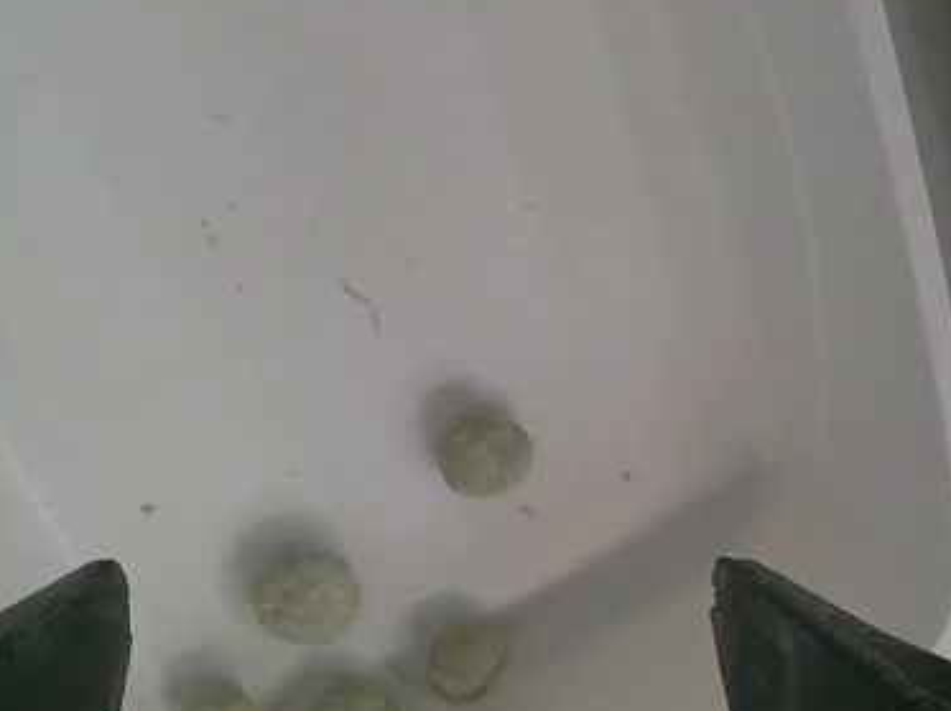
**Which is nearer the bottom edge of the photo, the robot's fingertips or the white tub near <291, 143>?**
The robot's fingertips.

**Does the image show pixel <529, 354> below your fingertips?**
Nope.

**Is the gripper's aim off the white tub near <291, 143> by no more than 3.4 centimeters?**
Nope.

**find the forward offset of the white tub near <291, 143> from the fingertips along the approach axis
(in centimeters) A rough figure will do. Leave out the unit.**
18

